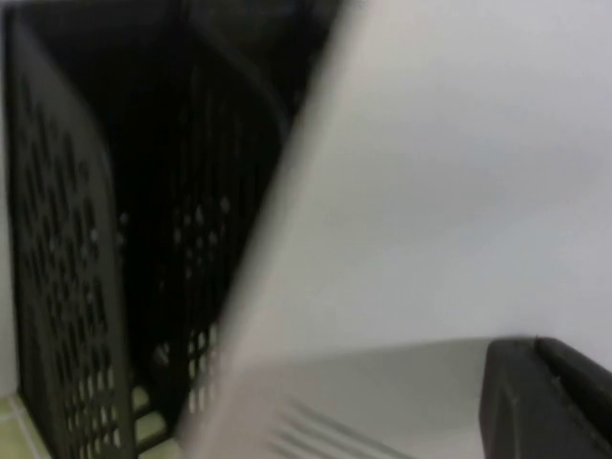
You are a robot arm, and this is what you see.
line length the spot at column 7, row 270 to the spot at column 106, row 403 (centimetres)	13.6
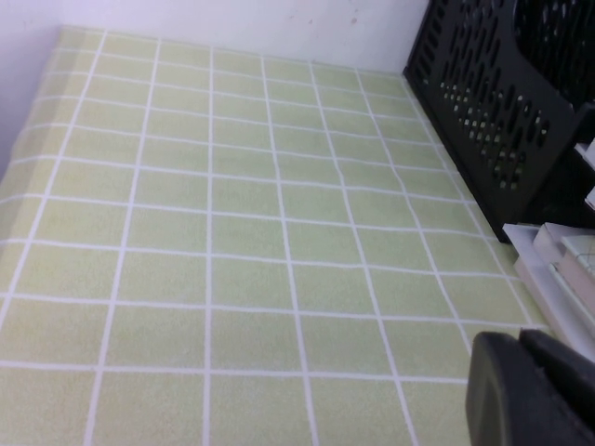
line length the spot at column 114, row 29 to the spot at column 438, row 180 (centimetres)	35.1
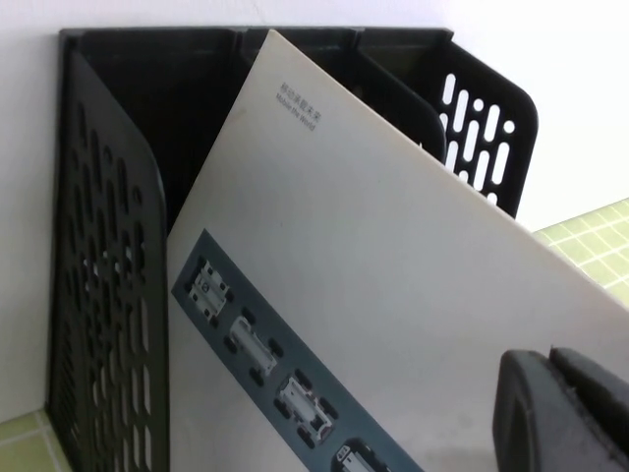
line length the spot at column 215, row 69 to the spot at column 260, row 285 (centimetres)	12.8
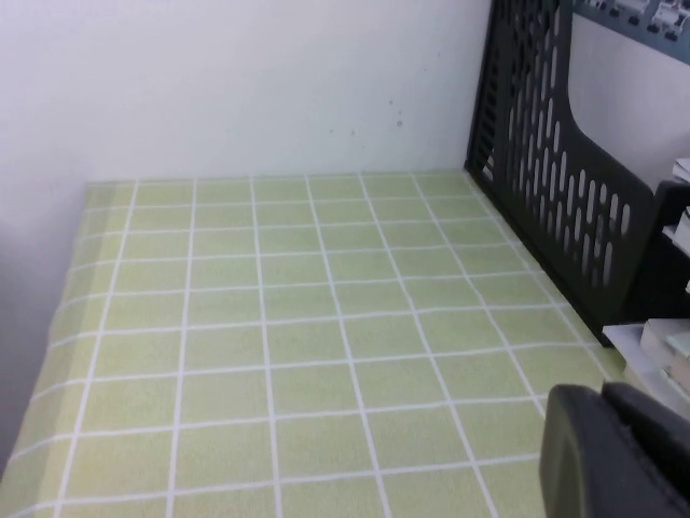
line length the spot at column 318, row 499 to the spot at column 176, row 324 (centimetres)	16.4
